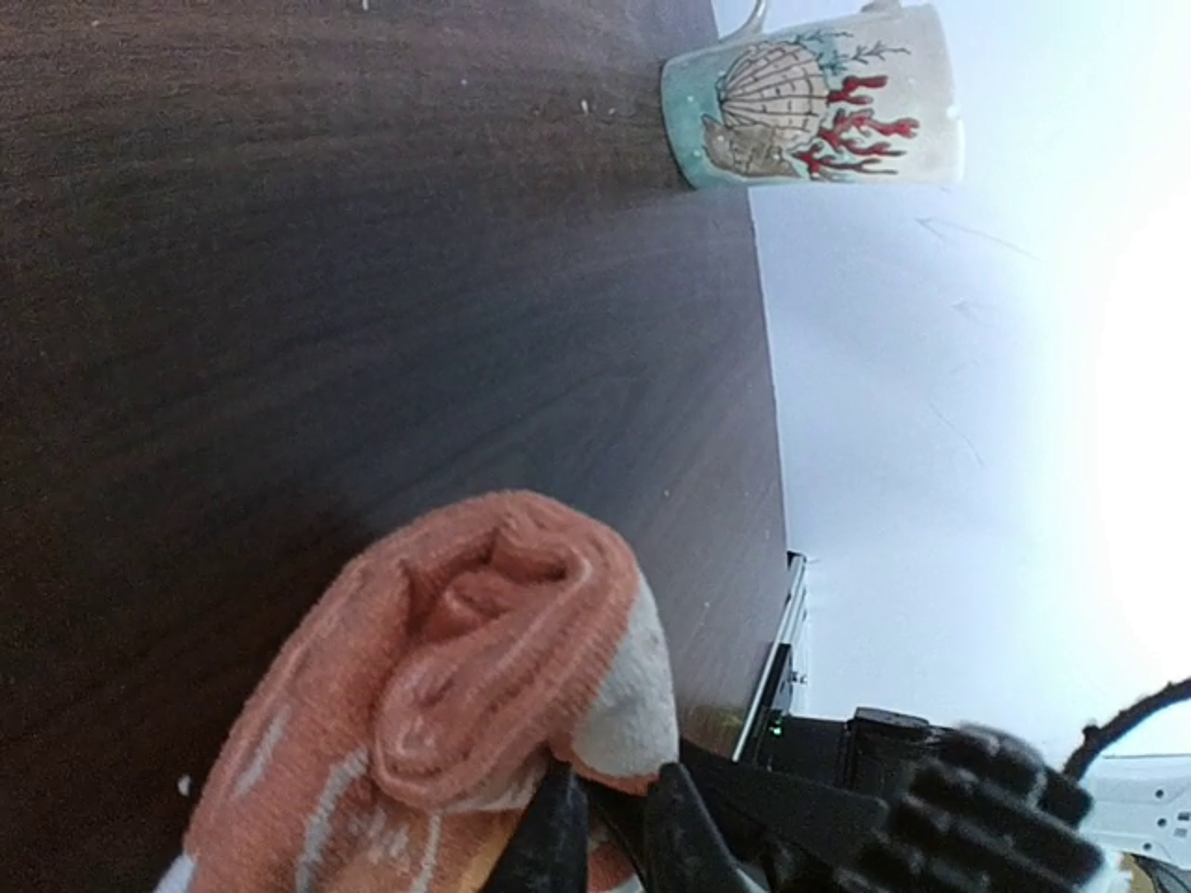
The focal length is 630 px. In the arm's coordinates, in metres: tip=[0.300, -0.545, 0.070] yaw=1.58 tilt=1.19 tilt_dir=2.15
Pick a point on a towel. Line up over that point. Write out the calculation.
Towel: pixel (486, 646)
Going straight down, the gripper lands at: (365, 724)
Error right in the image ~ -0.008 m, after correcting for the viewing angle (in raw pixels, the point is right of the landing spot)
Error up in the image ~ 0.024 m
Image right, in the arm's axes = (cos(yaw), sin(yaw)) = (cos(1.58), sin(1.58)) = (-0.009, 1.000)
Image up, in the arm's axes = (-sin(yaw), cos(yaw)) = (-1.000, -0.009)
Move = error right * image right + error up * image up = -0.008 * (-0.009, 1.000) + 0.024 * (-1.000, -0.009) = (-0.024, -0.008) m
Target = tip + move = (0.300, -0.545) + (-0.024, -0.008) = (0.276, -0.553) m
Length of the move = sqrt((-0.024)**2 + (-0.008)**2) = 0.025 m
Lined up to begin with (within 0.02 m)? 0.025 >= 0.02, so no
